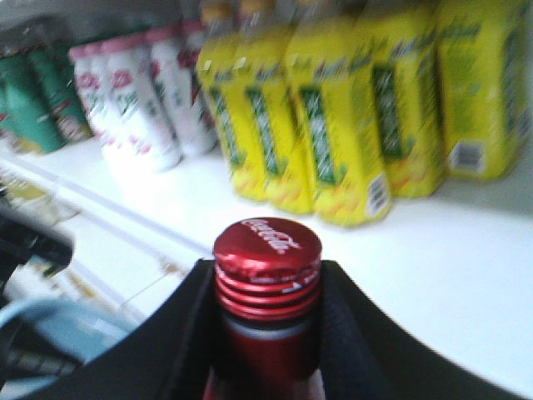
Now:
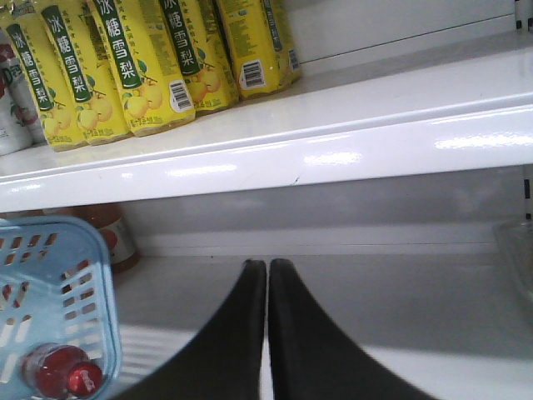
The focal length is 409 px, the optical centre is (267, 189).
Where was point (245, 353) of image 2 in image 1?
on the gripper
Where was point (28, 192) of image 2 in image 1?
hidden
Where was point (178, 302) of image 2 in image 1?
hidden
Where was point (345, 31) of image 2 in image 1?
out of view
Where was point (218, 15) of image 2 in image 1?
[439, 81]
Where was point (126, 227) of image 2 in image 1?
hidden
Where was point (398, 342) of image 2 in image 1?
out of view
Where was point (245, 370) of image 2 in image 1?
on the gripper
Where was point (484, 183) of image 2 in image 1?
out of view
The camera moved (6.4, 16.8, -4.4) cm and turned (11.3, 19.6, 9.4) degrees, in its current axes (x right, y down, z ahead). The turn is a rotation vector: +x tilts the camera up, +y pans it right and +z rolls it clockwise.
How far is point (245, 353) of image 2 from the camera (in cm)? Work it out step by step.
Same point in image 1: it moves with the camera, so can't triangulate
Depth by eye ~ 7.1 cm
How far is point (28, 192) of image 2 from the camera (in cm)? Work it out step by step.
Same point in image 1: hidden, so can't triangulate
Depth by eye ~ 37.8 cm
